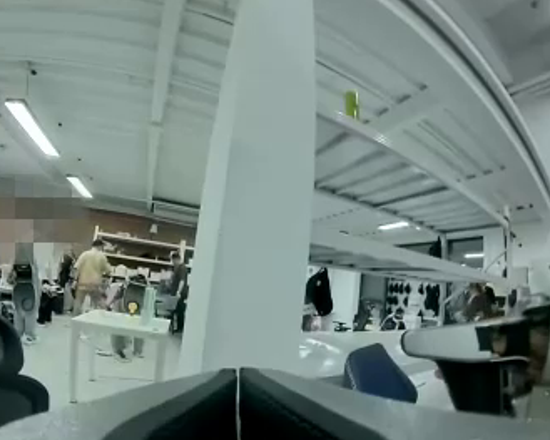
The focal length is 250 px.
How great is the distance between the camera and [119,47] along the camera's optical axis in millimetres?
1555

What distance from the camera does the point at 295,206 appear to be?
1.843 ft

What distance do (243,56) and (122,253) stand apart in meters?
4.034

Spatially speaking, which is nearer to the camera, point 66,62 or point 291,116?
point 291,116

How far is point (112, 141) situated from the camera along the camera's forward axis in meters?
2.897

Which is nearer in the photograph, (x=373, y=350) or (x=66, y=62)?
(x=373, y=350)

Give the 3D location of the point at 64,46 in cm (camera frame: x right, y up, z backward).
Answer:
(-161.1, 145.9, -141.1)

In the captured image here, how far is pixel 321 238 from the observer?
2.295ft

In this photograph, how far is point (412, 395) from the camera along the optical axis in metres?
0.675

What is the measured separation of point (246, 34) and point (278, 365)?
82.1cm

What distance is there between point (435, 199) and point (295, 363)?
4.506 feet

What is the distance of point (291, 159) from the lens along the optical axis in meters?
0.581

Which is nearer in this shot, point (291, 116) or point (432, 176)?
point (291, 116)

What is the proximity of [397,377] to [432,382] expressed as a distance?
132.0 centimetres

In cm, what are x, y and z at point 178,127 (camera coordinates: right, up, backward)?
(-109.5, 108.8, -272.6)

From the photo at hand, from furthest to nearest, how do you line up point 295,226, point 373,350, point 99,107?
point 99,107 → point 373,350 → point 295,226

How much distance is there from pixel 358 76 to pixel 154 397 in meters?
2.270

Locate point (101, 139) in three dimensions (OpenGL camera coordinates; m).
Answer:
(-2.273, 1.129, -2.852)

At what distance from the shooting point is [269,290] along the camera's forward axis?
1.629 feet

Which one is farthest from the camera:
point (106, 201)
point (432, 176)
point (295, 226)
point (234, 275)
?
point (106, 201)

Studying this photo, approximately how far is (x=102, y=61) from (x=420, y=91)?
2619 mm

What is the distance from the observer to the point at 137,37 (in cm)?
149.4

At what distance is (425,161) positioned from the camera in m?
1.053
